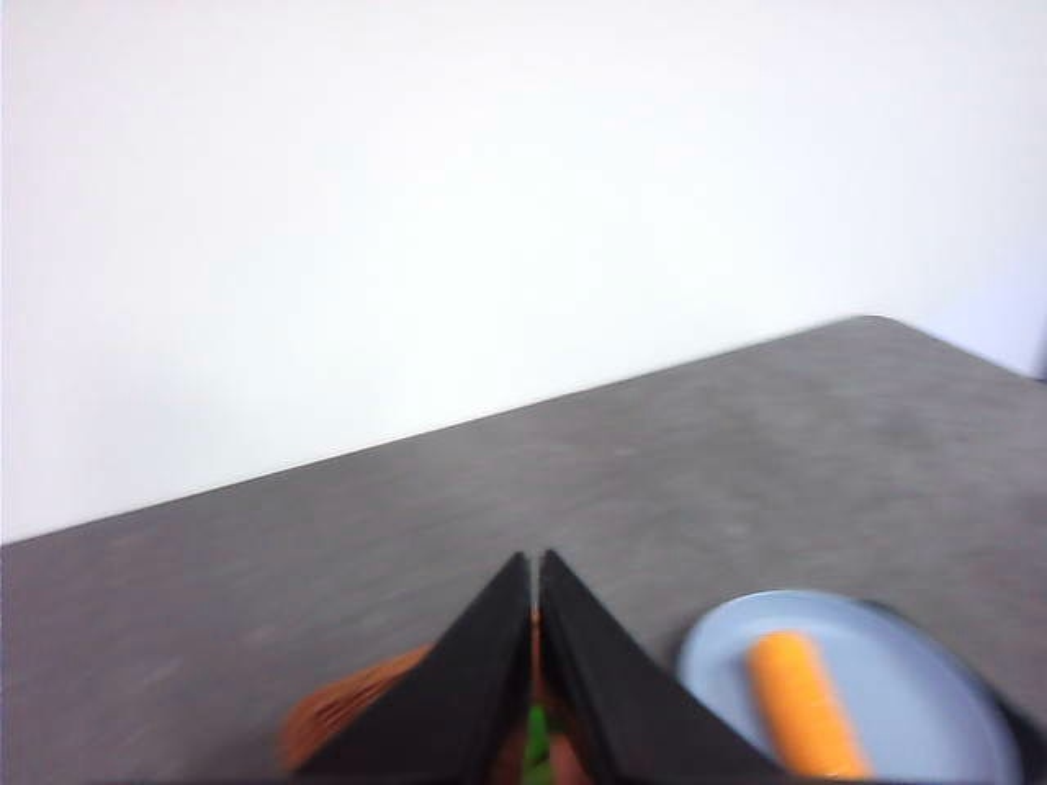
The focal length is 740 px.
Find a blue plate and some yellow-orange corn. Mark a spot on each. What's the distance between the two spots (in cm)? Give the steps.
Blue plate: at (949, 720), depth ≈ 50.6 cm
Yellow-orange corn: at (805, 704), depth ≈ 47.9 cm
Difference in the image plane ≈ 11.0 cm
Depth difference = 50.6 - 47.9 = 2.7 cm
Straight-line distance = √(difference in the image plane² + depth difference²) = √(11.0² + 2.7²) = 11.3 cm
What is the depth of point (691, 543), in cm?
67.2
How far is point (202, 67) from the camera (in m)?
0.543
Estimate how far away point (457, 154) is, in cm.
67.6
